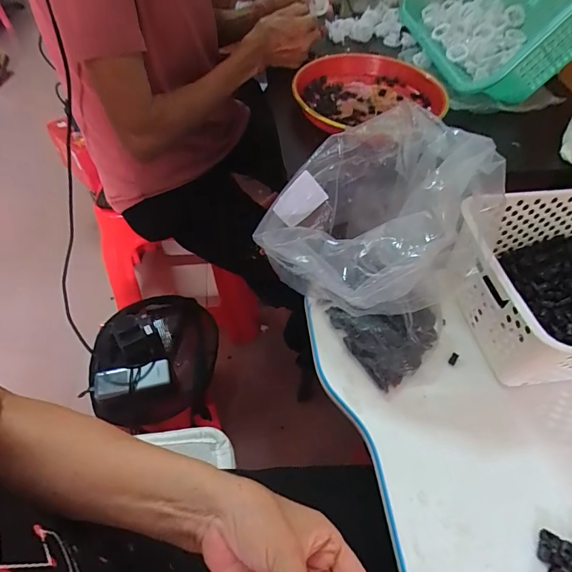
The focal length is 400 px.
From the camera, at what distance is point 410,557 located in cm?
34.5

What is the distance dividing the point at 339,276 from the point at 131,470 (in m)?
0.248

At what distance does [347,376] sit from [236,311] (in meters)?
0.855

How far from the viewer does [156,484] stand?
300 mm

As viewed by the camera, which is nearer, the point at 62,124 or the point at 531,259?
the point at 531,259

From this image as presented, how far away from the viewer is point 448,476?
389 mm

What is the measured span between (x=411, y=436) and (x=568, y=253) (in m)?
0.342

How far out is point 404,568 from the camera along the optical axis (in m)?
0.344

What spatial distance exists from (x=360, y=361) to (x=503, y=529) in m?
0.197

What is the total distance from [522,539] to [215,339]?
0.584m

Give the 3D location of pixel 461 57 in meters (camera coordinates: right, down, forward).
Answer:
(0.309, -0.401, 0.709)

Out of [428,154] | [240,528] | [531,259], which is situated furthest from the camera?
[531,259]

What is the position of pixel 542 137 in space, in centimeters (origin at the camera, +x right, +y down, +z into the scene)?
(45.9, -26.5, 72.1)

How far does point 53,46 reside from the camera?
630 mm

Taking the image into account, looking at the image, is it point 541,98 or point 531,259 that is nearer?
point 531,259

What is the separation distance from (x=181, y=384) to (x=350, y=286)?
0.447 metres

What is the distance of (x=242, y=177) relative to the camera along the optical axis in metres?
0.874

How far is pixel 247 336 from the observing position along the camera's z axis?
4.214 ft

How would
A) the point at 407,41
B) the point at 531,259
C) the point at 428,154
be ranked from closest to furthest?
the point at 428,154 < the point at 531,259 < the point at 407,41

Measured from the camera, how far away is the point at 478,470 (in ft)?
1.301

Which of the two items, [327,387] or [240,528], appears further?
[327,387]

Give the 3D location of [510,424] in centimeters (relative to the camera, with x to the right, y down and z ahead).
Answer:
(23.8, 14.7, 42.7)

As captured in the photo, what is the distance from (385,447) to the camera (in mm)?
398
